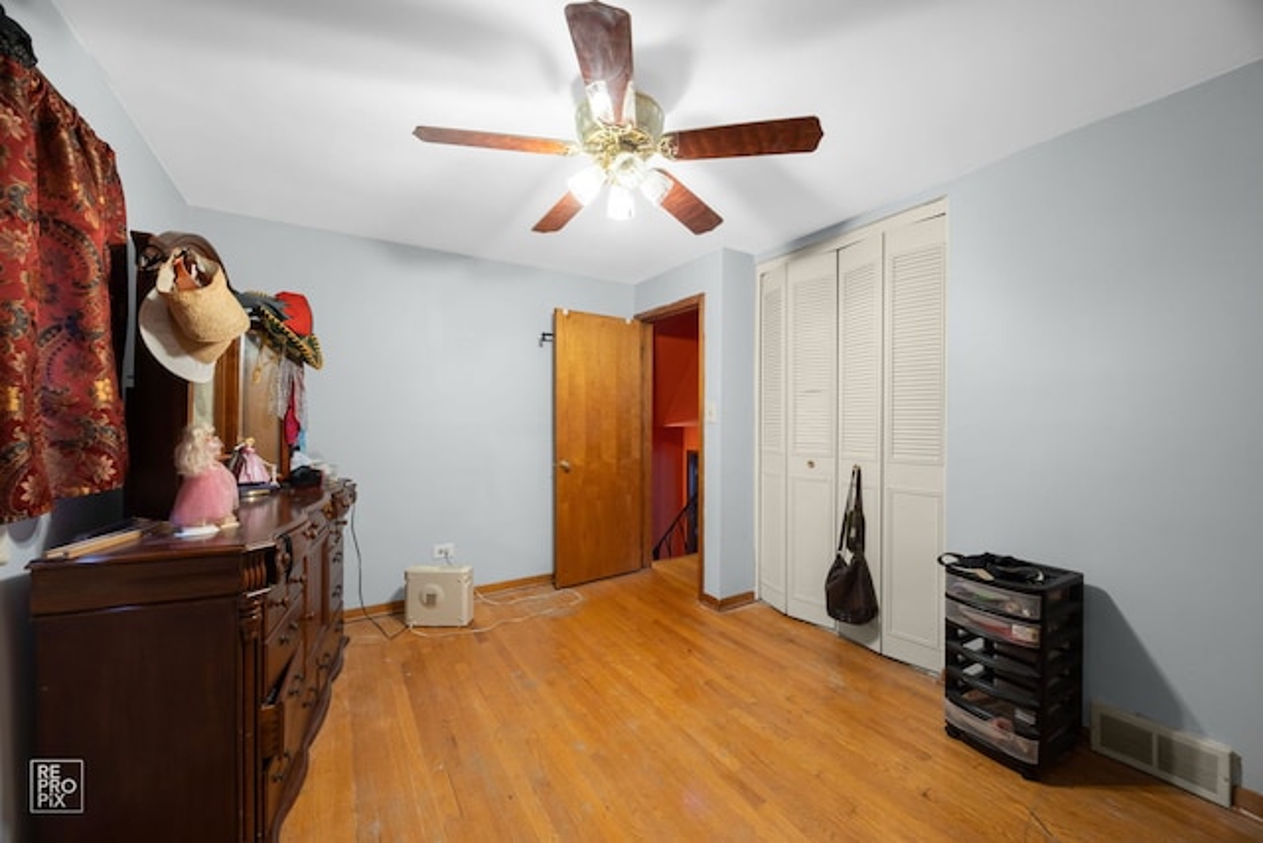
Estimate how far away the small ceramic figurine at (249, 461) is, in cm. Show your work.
Endpoints: (227, 465), (274, 466)
Actual size ≈ 18.3 cm
Size in pixels = √((274 - 227)² + (466 - 465)²) = 47 px
Focal length ≈ 470 px
Distance from the camera = focal length · actual size / size in pixels = 470 · 18.3 / 47 = 183.0 cm
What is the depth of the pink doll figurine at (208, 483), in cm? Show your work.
Endpoints: (208, 425), (199, 528)
Actual size ≈ 29.0 cm
Size in pixels = √((208 - 199)² + (528 - 425)²) = 103 px
Distance from the camera = focal length · actual size / size in pixels = 470 · 29.0 / 103 = 132.3 cm
